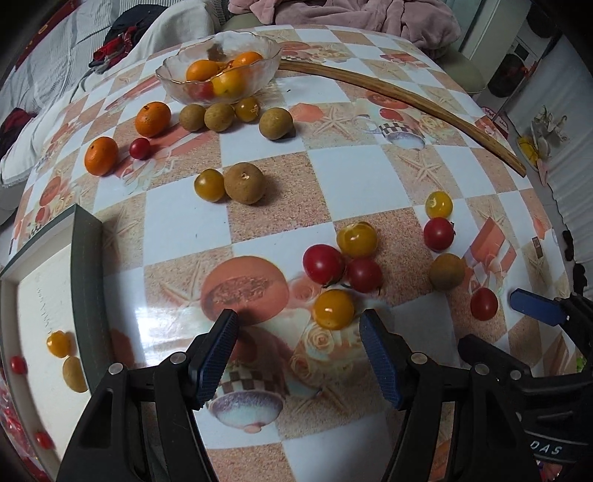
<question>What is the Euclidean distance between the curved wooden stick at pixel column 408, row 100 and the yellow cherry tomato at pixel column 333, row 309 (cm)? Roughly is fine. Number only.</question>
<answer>24</answer>
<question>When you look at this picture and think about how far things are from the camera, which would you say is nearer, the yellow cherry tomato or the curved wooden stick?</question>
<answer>yellow cherry tomato</answer>
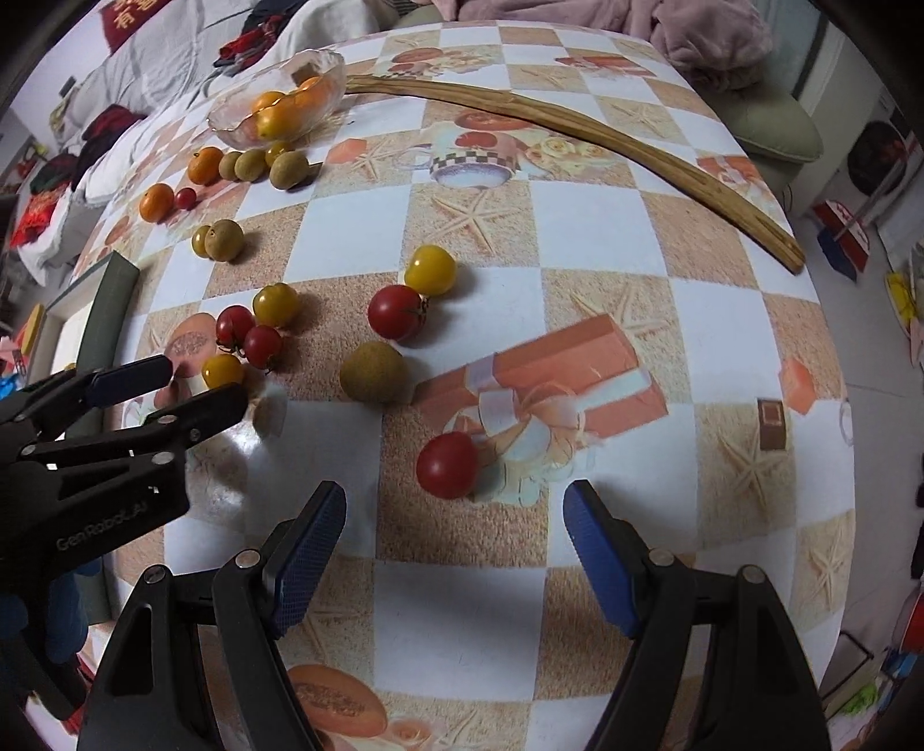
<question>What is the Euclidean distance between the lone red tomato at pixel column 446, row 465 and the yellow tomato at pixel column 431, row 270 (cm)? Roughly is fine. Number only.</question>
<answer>8</answer>
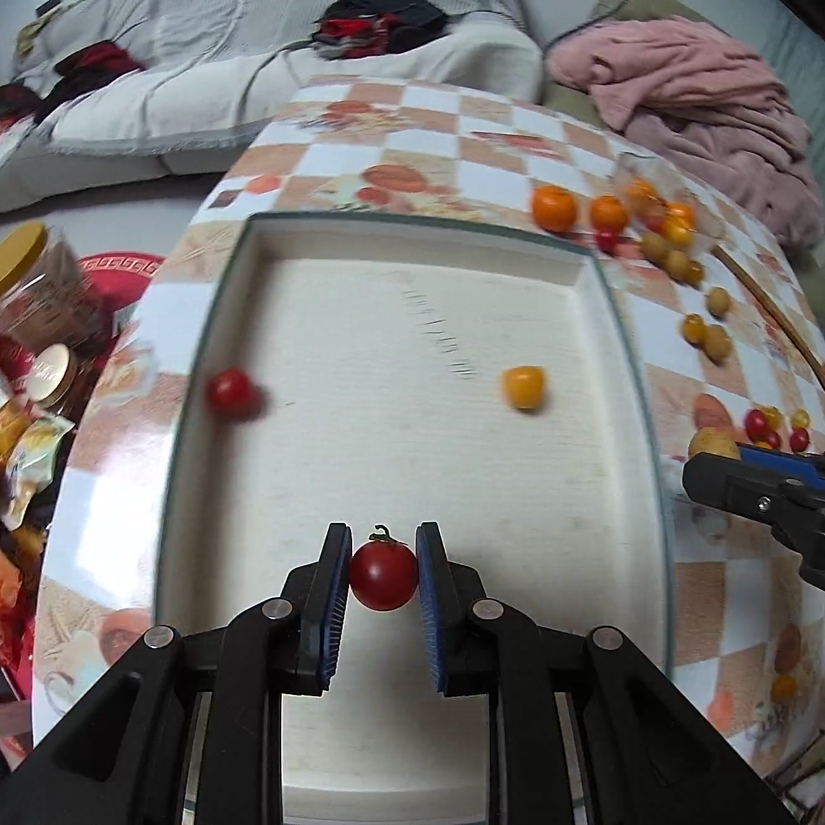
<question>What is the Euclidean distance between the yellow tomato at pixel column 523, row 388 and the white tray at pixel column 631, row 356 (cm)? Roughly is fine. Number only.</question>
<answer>7</answer>
